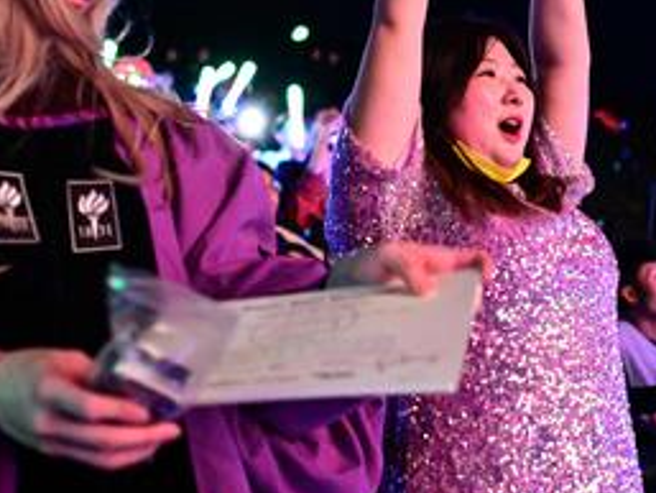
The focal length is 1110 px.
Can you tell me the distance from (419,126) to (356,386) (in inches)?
57.4

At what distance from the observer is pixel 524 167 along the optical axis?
7.97ft

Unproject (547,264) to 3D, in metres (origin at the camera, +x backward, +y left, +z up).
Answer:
(-2.21, -0.44, -0.04)

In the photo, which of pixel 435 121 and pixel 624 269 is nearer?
pixel 435 121

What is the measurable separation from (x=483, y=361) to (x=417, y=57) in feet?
2.00

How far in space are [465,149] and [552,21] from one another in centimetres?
55

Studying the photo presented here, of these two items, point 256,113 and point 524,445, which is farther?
point 256,113

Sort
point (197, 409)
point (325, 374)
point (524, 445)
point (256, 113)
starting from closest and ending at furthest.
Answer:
point (325, 374) < point (197, 409) < point (524, 445) < point (256, 113)

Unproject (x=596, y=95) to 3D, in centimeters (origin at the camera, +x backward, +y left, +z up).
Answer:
(-1130, -279, 157)

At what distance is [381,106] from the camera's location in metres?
2.15

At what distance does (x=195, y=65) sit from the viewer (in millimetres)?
15105

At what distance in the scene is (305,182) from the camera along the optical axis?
6386 millimetres

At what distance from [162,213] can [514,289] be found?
896 millimetres

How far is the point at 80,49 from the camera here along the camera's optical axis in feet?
4.88

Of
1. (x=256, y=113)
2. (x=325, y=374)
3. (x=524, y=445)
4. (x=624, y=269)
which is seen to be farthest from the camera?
(x=256, y=113)

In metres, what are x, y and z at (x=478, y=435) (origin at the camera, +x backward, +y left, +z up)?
(-2.12, -0.29, -0.36)

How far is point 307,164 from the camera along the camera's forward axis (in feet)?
22.4

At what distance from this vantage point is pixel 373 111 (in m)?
2.16

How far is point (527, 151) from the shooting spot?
2.57 meters

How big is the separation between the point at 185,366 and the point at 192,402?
0.03 meters

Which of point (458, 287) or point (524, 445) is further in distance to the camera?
point (524, 445)

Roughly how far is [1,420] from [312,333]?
1.13 ft

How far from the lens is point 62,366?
3.36 feet
